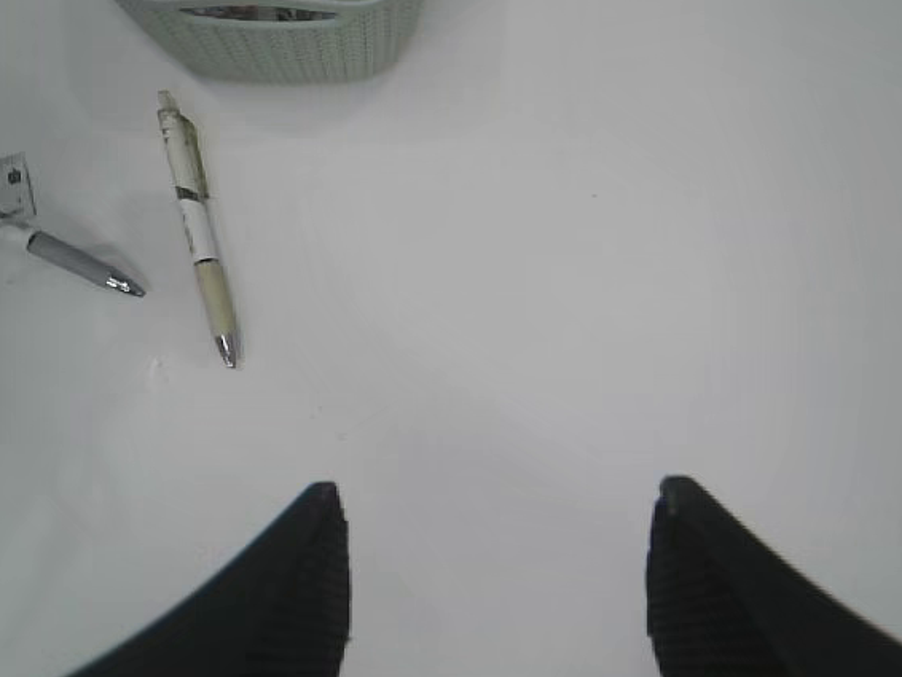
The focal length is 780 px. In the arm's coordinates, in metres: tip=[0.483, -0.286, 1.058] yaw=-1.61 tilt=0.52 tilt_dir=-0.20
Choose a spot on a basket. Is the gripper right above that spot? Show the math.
Basket: pixel (349, 45)
Spot straight below the gripper: (438, 434)
Error right in the picture ≈ -0.041 m
Error up in the picture ≈ 0.187 m
Picture right, in the arm's axes = (cos(yaw), sin(yaw)) = (cos(-1.61), sin(-1.61)) = (-0.039, -0.999)
Picture up, in the arm's axes = (-sin(yaw), cos(yaw)) = (0.999, -0.039)
Move = error right × picture right + error up × picture up = -0.041 × (-0.039, -0.999) + 0.187 × (0.999, -0.039) = (0.188, 0.034) m
Target = tip + move = (0.483, -0.286) + (0.188, 0.034) = (0.671, -0.252) m
Distance to move = √(0.188² + 0.034²) = 0.191 m
Lined up (within 0.02 m)? 0.191 ≥ 0.02, so no
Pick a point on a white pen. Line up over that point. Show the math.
White pen: pixel (176, 128)
Spot straight below the gripper: (438, 434)
Error right in the picture ≈ -0.132 m
Error up in the picture ≈ 0.158 m
Picture right, in the arm's axes = (cos(yaw), sin(yaw)) = (cos(-1.61), sin(-1.61)) = (-0.039, -0.999)
Picture up, in the arm's axes = (-sin(yaw), cos(yaw)) = (0.999, -0.039)
Move = error right × picture right + error up × picture up = -0.132 × (-0.039, -0.999) + 0.158 × (0.999, -0.039) = (0.163, 0.126) m
Target = tip + move = (0.483, -0.286) + (0.163, 0.126) = (0.646, -0.160) m
Distance to move = √(0.163² + 0.126²) = 0.206 m
Lined up before moving (within 0.02 m)? 0.206 ≥ 0.02, so no
